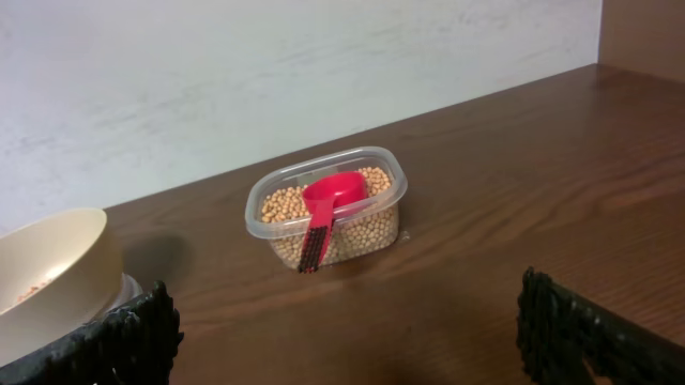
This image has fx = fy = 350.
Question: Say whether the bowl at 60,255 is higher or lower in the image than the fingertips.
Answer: The bowl at 60,255 is higher in the image.

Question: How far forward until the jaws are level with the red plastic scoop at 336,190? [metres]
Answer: 0.252 m along the approach axis.

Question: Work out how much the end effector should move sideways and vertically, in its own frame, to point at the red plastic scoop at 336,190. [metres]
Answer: Move the gripper 0.005 m to the left and 0.076 m down.

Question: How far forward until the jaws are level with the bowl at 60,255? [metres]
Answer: 0.237 m along the approach axis.

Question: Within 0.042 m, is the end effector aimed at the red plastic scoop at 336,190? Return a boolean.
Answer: False

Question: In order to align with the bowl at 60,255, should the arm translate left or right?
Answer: Hmm, left.

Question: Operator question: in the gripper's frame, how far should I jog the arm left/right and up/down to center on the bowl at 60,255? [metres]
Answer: In the gripper's frame, pointing the fingers straight at the bowl at 60,255 calls for a shift of 0.305 m to the left and 0.148 m down.

